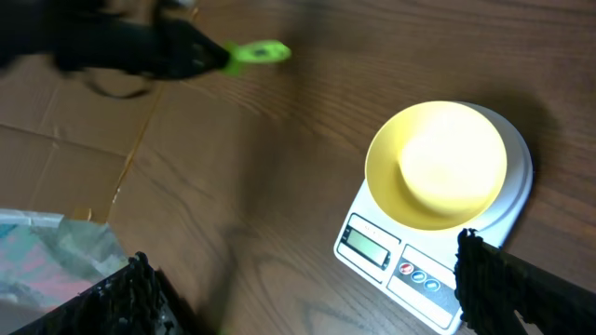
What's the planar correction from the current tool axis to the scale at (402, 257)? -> 0.114 meters to the right, 0.152 meters down.
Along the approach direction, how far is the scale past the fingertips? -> 0.182 meters.
